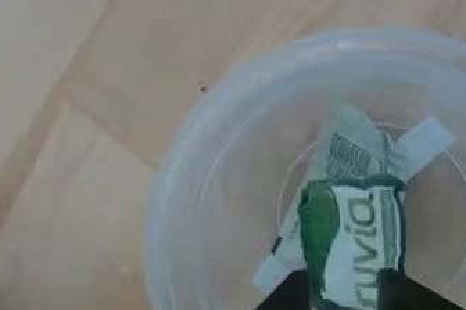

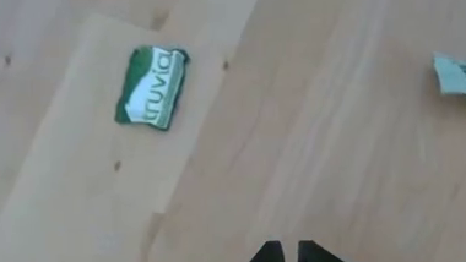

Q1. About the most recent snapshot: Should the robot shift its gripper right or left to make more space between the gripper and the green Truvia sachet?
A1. Right

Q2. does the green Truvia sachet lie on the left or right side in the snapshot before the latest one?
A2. Right

